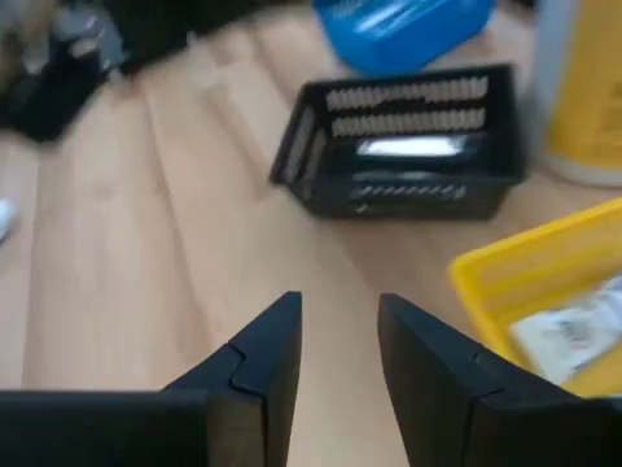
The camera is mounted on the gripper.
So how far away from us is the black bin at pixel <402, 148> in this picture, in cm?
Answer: The black bin at pixel <402, 148> sits about 32.4 cm away.
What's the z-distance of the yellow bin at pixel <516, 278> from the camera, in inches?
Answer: About 8.5 in.
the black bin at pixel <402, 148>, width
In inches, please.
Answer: Maybe 6.1 in.
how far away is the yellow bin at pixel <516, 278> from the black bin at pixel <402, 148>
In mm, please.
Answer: That's roughly 144 mm.
